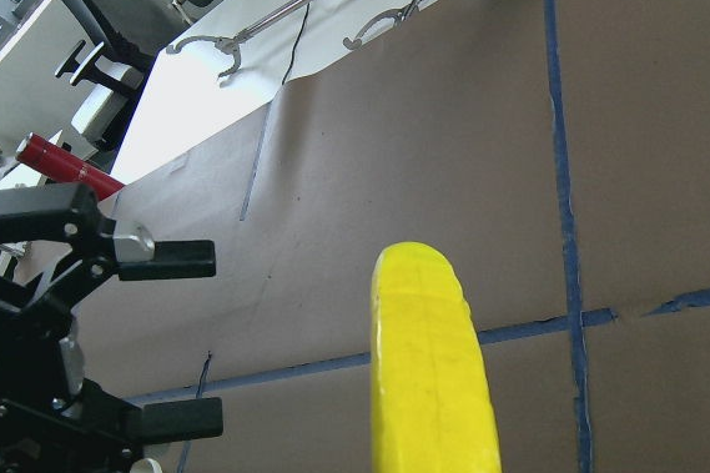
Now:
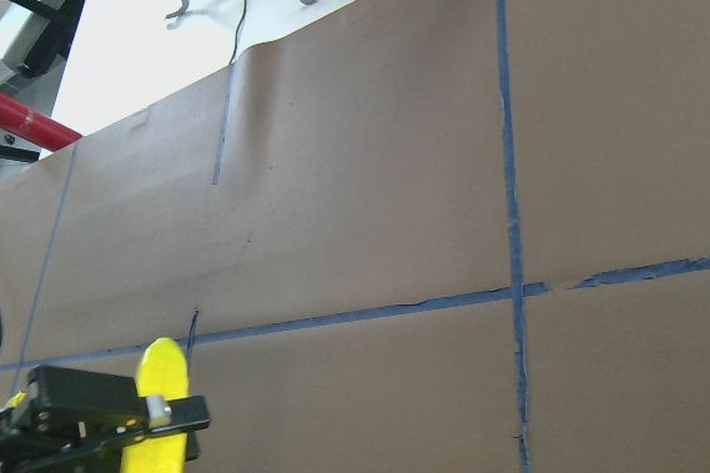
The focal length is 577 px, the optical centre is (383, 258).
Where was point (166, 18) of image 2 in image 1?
[219, 76]
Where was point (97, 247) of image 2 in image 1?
[124, 291]
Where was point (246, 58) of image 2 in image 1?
[283, 93]
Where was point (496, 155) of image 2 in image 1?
[546, 163]
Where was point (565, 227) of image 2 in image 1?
[636, 239]
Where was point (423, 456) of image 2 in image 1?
out of view
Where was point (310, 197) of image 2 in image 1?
[336, 226]
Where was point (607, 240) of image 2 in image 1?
[692, 251]
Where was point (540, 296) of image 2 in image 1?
[606, 325]
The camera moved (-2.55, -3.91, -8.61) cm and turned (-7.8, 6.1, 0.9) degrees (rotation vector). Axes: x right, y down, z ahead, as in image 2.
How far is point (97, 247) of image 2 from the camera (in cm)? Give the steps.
Match in image 1: (124, 291)
Lens distortion: small
Corrected for the turn = (124, 291) rotated by (7.8, -6.1, -0.9) degrees = (46, 217)
Parallax in x = 46 − 97 = -51 px
Pixels from centre = 46 − 383 = -337 px
Depth = (focal length × move right − pixels from centre × move ahead) ÷ parallax = (577 × (-2.55) − (-337) × (-8.61)) ÷ (-51) = (-1471.35 − 2901.57) ÷ (-51) = -4372.92 ÷ (-51) = 85.7 cm
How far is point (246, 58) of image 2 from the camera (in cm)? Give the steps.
Match in image 1: (283, 93)
Lens distortion: small
Corrected for the turn = (283, 93) rotated by (7.8, -6.1, -0.9) degrees = (208, 1)
Parallax in y = 1 − 58 = -57 px
Pixels from centre = 1 − 258 = -257 px
Depth = (focal length × move down − pixels from centre × move ahead) ÷ parallax = (577 × (-3.91) − (-257) × (-8.61)) ÷ (-57) = (-2256.07 − 2212.77) ÷ (-57) = -4468.84 ÷ (-57) = 78.4 cm
